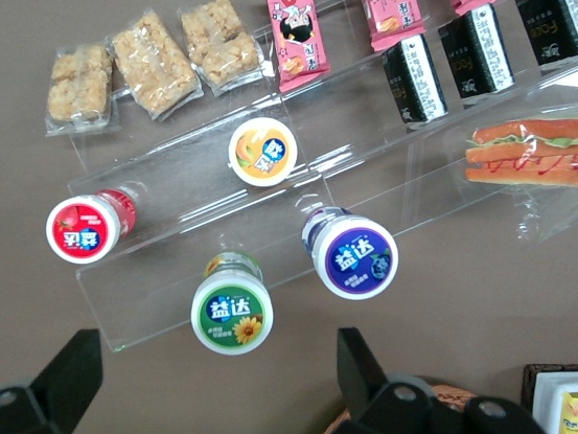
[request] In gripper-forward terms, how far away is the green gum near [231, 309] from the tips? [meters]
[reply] 0.108 m.
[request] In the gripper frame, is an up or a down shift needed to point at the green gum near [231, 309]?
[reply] Down.
